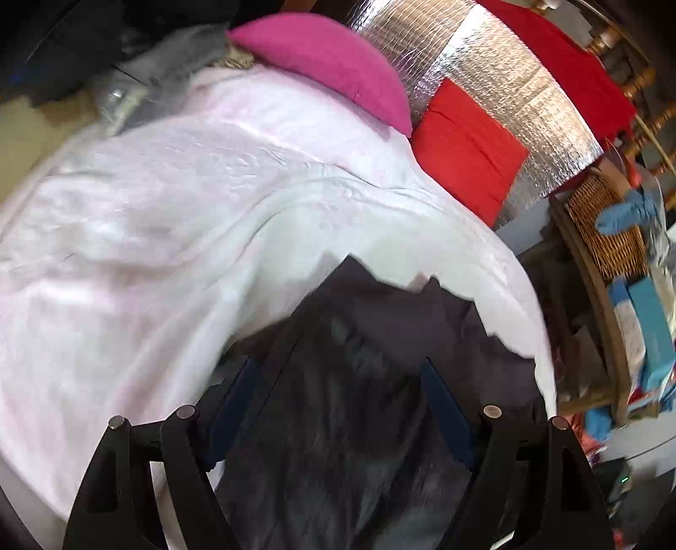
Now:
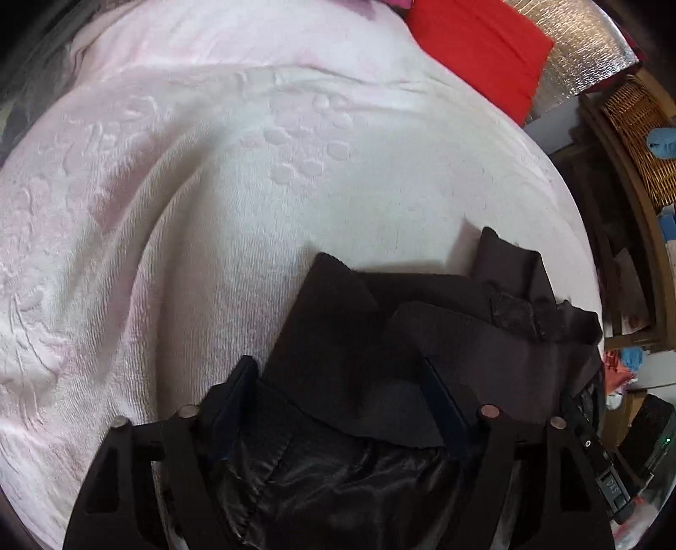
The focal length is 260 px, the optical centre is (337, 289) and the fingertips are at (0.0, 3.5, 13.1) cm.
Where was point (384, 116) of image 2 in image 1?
[382, 209]
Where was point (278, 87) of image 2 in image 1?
[326, 178]
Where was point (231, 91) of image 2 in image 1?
[301, 172]
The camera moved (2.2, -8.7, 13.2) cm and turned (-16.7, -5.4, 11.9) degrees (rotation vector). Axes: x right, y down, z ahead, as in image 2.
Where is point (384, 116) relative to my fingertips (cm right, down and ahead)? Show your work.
In image 1: (382, 209)
Lens distortion: too large to triangulate
Estimated depth ≈ 20.8 cm
Right of the camera ≈ 4.5 cm
Down from the camera ≈ -16.7 cm
Offset = (right, down, depth) - fingertips = (4.5, -16.7, 20.8) - (0.0, 3.5, 13.1) = (4.5, -20.2, 7.7) cm
Between the fingers? no
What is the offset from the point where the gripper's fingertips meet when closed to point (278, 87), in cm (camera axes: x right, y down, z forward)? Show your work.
In image 1: (326, 178)
Lens distortion: too large to triangulate
Estimated depth ≈ 17.0 cm
Right of the camera ≈ -5.1 cm
Down from the camera ≈ -17.4 cm
Offset = (right, down, depth) - fingertips = (-5.1, -17.4, 17.0) - (0.0, 3.5, 13.1) = (-5.1, -20.9, 3.9) cm
Between the fingers? no
